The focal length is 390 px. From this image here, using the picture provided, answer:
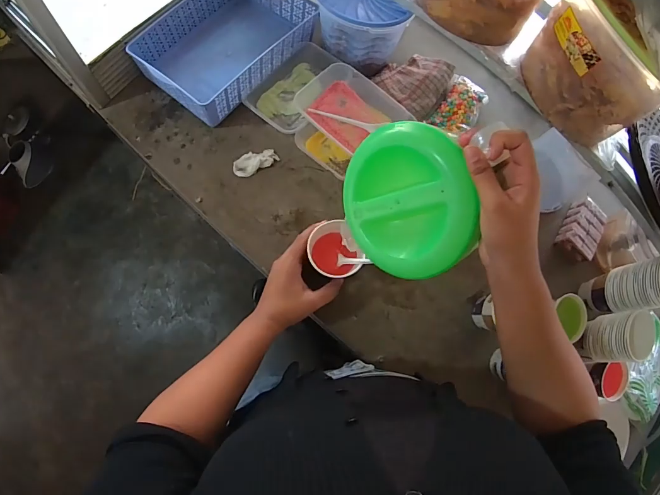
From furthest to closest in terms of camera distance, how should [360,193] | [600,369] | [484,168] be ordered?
1. [600,369]
2. [360,193]
3. [484,168]

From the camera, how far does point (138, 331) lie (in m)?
1.438

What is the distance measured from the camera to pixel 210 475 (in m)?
0.306

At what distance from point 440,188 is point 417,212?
1.37 inches

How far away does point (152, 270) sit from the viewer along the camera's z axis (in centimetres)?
147.8

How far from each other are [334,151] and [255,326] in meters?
0.311

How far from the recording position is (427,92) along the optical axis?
2.106 feet

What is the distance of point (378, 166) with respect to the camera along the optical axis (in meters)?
0.387

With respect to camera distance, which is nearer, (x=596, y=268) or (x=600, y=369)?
(x=600, y=369)

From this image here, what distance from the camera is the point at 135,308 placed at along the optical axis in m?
1.457

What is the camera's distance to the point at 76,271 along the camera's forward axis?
1494 millimetres

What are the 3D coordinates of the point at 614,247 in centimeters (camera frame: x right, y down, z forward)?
(58.5, 0.9, 63.4)

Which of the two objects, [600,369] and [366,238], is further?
[600,369]

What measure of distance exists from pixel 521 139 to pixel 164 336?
4.868 feet

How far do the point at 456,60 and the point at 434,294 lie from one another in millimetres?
490

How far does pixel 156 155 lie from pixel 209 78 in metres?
0.182

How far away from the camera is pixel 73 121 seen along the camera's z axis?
159.2 centimetres

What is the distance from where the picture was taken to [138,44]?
55.2 cm

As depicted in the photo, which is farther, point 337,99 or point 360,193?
point 337,99

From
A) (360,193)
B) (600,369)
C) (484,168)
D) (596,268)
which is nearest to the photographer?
(484,168)

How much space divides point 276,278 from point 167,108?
0.371m

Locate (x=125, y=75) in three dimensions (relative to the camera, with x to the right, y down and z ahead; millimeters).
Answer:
(-370, -317, 589)

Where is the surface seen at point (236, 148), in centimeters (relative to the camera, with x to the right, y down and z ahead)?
(-15.2, -16.3, 61.2)
